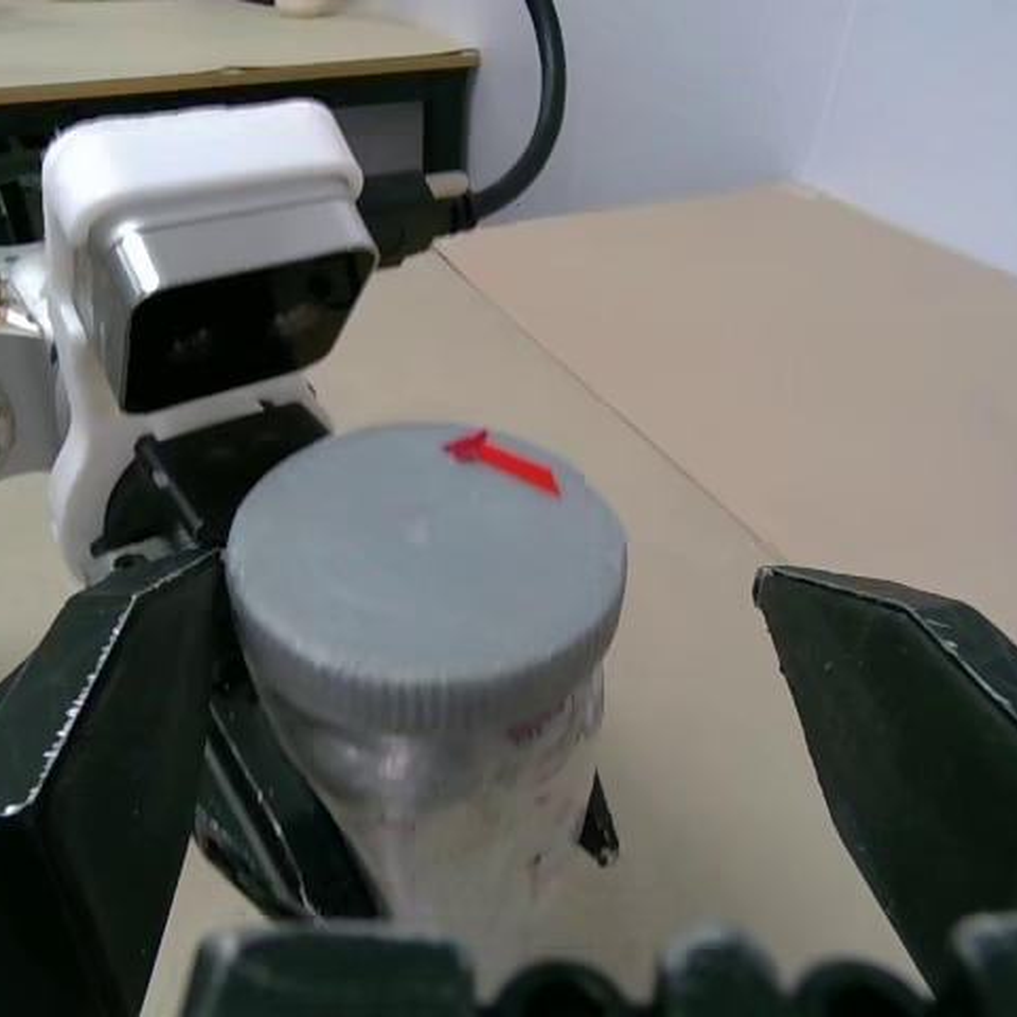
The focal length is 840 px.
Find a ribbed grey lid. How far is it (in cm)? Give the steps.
Position in the image: (426, 560)
Endpoints: (232, 594), (626, 558)
Size in the image = √((626 - 232)² + (594 - 558)²) = 396 px
True size ≈ 4.6 cm
Depth = focal length · true size / size in the image = 840 · 4.6 / 396 = 9.8 cm
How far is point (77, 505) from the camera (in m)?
0.175
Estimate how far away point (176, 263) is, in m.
0.116
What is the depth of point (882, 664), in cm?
7.8
